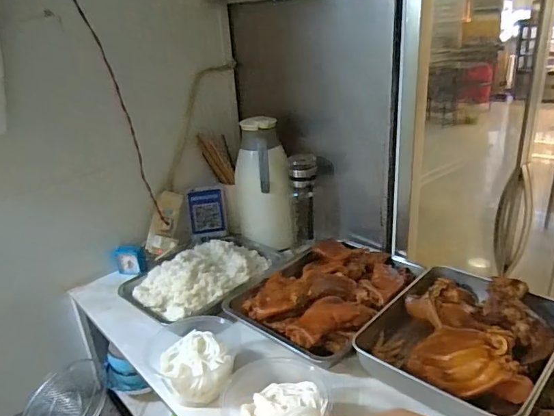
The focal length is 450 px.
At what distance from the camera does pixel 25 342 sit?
104.3 centimetres

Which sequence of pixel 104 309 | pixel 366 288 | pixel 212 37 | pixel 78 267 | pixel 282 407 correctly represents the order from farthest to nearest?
pixel 78 267
pixel 212 37
pixel 104 309
pixel 366 288
pixel 282 407

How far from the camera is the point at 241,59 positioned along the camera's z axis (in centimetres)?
111.0

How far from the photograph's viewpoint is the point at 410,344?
70.9 centimetres

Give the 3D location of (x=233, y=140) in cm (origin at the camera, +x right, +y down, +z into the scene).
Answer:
(-10.5, -16.4, 111.3)

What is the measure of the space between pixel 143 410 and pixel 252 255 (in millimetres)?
402

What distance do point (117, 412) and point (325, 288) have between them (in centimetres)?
54.6

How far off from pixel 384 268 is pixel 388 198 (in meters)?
0.145

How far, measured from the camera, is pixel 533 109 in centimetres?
114.0

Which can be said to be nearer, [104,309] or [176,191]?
[104,309]

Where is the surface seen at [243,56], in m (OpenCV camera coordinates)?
(-0.081, -0.367, 1.106)

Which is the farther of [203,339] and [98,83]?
[98,83]

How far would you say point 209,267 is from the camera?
0.876m

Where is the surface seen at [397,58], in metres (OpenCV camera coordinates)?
(0.212, -0.260, 0.792)

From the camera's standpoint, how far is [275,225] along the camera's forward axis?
40.03 inches

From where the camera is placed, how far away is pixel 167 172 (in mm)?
1011

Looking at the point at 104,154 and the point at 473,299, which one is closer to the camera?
the point at 473,299

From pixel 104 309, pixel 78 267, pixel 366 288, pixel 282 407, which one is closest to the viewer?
pixel 282 407

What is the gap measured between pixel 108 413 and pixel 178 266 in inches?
14.61

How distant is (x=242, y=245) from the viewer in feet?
3.328

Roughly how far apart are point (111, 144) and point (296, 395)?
0.733 meters

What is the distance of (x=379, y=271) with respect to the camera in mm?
833

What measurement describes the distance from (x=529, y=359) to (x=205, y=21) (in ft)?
2.949
